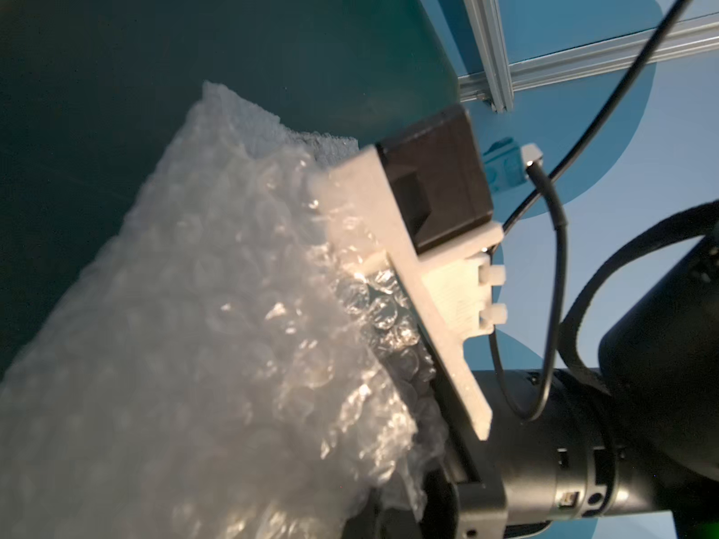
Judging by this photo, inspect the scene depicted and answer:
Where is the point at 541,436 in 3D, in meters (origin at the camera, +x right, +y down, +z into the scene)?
(0.076, 0.065, 0.119)

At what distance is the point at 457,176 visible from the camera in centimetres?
7.2

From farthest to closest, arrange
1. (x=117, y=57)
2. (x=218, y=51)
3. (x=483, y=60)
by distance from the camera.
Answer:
(x=483, y=60)
(x=218, y=51)
(x=117, y=57)

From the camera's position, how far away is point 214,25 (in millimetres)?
165

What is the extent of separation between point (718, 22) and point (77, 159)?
2.747 ft

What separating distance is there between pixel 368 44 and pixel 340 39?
1.89 inches

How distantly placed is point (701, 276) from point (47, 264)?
0.735ft

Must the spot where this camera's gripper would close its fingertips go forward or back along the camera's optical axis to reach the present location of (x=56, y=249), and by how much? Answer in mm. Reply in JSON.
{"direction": "forward", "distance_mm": 28}

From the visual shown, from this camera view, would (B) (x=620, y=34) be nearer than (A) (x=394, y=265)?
No

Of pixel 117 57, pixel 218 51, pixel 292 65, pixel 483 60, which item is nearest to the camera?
pixel 117 57

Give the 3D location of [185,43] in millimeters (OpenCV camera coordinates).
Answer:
(-83, -102, 155)

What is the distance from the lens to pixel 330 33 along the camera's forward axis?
0.243m

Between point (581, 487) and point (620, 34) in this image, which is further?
point (620, 34)

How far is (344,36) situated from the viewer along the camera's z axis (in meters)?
0.259

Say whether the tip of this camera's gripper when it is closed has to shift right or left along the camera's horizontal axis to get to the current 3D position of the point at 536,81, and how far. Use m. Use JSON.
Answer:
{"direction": "right", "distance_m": 0.317}

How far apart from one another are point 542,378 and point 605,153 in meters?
0.652

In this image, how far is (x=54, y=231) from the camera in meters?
0.121

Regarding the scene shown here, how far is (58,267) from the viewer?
0.123m

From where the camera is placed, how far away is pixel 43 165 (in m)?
0.118

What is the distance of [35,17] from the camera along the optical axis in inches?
4.49

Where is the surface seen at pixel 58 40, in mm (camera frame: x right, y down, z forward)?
(-107, -77, 119)

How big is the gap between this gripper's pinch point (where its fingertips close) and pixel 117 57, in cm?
17.5

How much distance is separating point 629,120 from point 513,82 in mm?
234

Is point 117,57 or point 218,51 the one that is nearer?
point 117,57

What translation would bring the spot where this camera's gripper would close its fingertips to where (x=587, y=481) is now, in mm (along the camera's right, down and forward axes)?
(83, 26, 17)

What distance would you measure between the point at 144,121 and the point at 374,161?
129 millimetres

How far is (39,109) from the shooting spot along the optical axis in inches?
4.58
